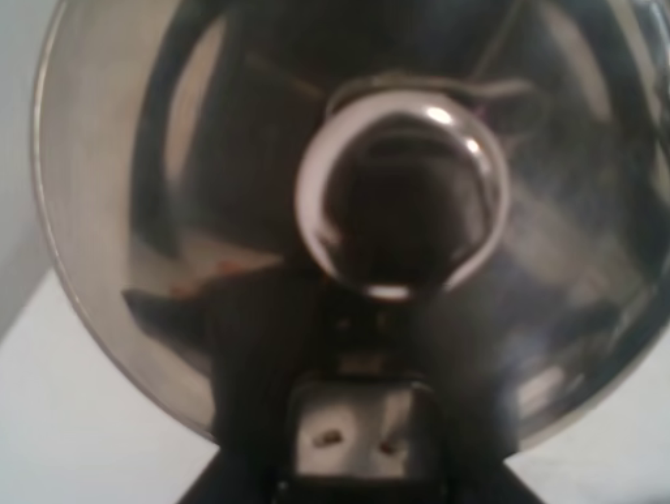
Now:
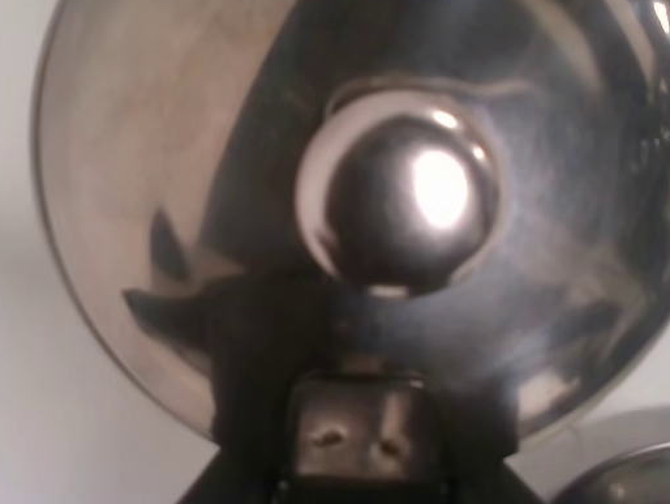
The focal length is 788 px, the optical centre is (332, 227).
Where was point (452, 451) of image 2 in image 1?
on the gripper
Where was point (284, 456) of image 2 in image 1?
on the gripper
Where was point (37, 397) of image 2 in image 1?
hidden
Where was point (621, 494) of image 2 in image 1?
out of view
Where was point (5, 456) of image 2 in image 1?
out of view
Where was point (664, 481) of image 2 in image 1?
out of view
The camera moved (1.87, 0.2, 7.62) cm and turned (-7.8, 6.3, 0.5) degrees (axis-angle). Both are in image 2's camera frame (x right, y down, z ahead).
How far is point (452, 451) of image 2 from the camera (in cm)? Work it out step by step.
Same point in image 1: it moves with the camera, so can't triangulate
Depth by eye ≈ 9.7 cm
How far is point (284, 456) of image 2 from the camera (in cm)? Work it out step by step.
Same point in image 1: it moves with the camera, so can't triangulate
Depth by eye ≈ 9.3 cm
